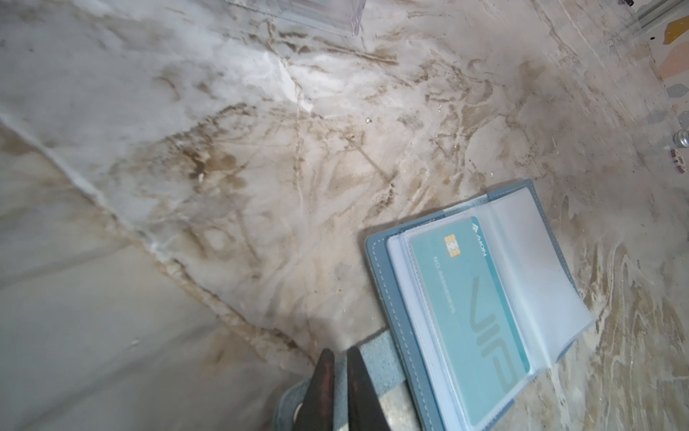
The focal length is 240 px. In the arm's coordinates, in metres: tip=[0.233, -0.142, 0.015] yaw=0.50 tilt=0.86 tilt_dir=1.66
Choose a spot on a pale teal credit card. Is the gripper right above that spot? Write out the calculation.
Pale teal credit card: at (474, 320)
Spot straight below the gripper: (333, 357)
Gap right in the image ≈ 0.076 m
Gap up in the image ≈ 0.011 m
Image right, in the arm's axes = (cos(yaw), sin(yaw)) = (cos(0.50), sin(0.50)) = (0.878, 0.479)
Image up, in the arm's axes = (-sin(yaw), cos(yaw)) = (-0.479, 0.878)
Move = gap right · image right + gap up · image up = 0.076 · (0.878, 0.479) + 0.011 · (-0.479, 0.878) = (0.061, 0.046) m
New position = tip + move = (0.233, -0.142) + (0.061, 0.046) = (0.294, -0.096) m
Distance to move = √(0.061² + 0.046²) = 0.076 m
Lined up (within 0.02 m)? 0.076 ≥ 0.02, so no
